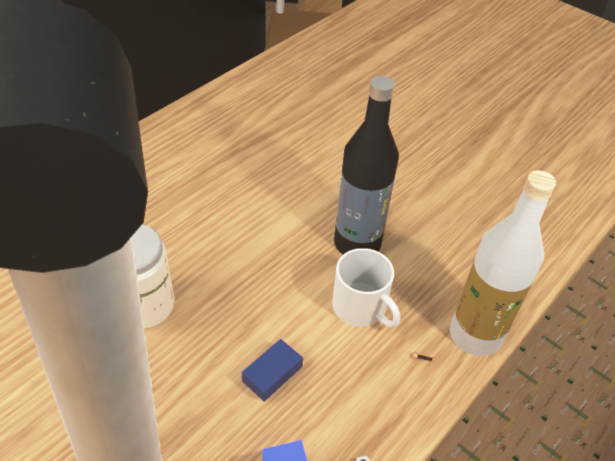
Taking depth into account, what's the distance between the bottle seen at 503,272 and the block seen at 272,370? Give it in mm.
Approximately 316 mm.

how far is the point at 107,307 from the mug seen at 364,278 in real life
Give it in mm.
Approximately 683 mm.

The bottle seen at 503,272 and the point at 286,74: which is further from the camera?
The point at 286,74.

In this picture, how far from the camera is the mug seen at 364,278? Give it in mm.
Approximately 973 mm.

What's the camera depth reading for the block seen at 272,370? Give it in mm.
Approximately 853 mm.

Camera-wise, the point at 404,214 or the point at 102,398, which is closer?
The point at 102,398.

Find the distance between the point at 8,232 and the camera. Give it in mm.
Approximately 243 mm.

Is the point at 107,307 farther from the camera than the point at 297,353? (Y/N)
N.

